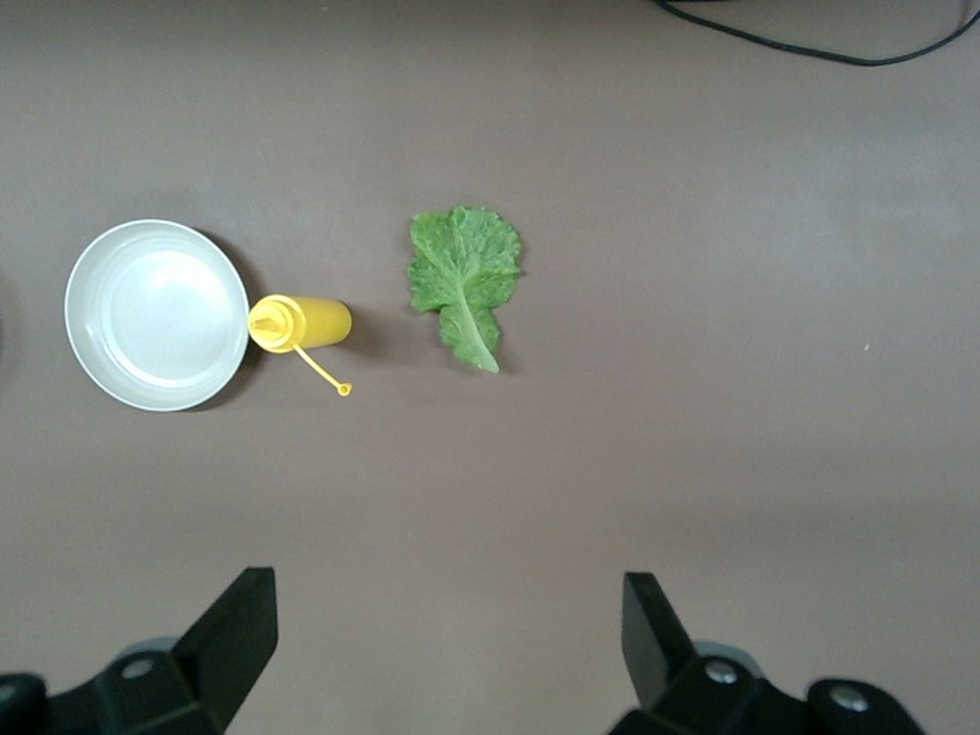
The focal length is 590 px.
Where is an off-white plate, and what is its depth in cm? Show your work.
Pixel: (155, 297)
Endpoints: (156, 221), (156, 411)
Size in pixels = 411 − 221 = 190 px
Real size ≈ 19.8 cm
Distance from the camera = focal length × real size ÷ size in pixels = 590 × 19.8 ÷ 190 = 61.5 cm
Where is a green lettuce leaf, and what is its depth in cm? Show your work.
Pixel: (464, 271)
Endpoints: (457, 356), (468, 206)
Size in pixels = √((468 − 457)² + (356 − 206)²) = 150 px
Real size ≈ 15.2 cm
Distance from the camera = focal length × real size ÷ size in pixels = 590 × 15.2 ÷ 150 = 59.8 cm
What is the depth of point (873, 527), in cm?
61.4
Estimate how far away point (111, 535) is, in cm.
66.7
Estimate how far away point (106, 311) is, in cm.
62.9
